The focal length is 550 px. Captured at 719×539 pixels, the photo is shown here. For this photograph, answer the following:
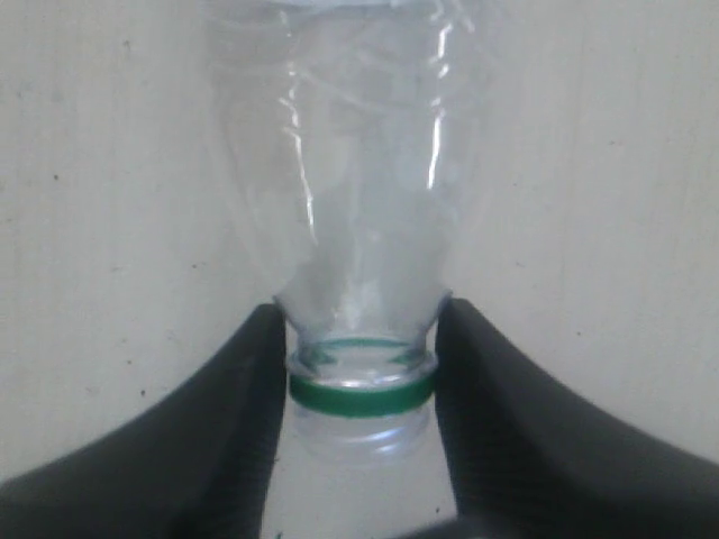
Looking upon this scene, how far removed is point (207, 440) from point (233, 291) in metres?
0.09

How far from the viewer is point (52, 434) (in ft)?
0.53

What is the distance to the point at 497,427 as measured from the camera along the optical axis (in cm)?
7.9

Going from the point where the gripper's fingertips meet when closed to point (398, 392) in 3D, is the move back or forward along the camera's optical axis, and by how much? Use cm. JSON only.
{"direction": "back", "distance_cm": 3.7}

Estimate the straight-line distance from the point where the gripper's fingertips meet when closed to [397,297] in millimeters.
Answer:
30

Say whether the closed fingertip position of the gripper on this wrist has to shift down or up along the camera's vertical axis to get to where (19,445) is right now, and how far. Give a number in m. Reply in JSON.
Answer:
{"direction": "down", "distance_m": 0.026}

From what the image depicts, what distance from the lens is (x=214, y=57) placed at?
5.85 inches

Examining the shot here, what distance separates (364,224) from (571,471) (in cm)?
8.8

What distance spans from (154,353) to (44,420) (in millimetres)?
39

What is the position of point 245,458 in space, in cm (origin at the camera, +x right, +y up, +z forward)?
(-1.3, -2.5, 6.6)

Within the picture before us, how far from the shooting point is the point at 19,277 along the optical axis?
6.22 inches

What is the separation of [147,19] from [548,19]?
10.6 centimetres

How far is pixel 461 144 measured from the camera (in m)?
0.14

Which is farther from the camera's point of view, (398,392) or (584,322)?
(584,322)

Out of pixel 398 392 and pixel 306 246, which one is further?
pixel 306 246

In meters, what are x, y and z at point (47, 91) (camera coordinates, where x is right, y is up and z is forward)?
(-0.085, 0.042, 0.153)

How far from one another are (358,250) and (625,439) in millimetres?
81

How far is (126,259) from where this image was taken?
0.511 ft

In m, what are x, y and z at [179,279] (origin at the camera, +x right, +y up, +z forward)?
(-0.050, -0.010, 0.155)

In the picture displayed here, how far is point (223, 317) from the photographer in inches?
6.11

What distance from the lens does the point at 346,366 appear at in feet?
0.32

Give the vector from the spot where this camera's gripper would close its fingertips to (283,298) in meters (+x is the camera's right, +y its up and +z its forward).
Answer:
(-0.021, 0.018, 0.028)

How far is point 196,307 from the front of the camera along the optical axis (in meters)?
0.15

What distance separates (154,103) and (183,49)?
0.65 inches

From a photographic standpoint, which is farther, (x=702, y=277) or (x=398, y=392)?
(x=702, y=277)
